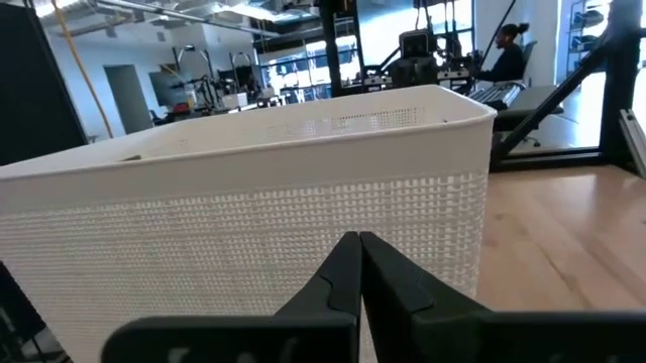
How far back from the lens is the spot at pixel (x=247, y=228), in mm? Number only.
223
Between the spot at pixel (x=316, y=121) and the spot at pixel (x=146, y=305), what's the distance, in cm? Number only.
30.0
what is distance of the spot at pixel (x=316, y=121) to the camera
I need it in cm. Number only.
45.7
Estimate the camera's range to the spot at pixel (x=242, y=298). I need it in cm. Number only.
24.7
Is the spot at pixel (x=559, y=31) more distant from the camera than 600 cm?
Nope
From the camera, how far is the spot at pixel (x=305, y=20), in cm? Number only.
469.4
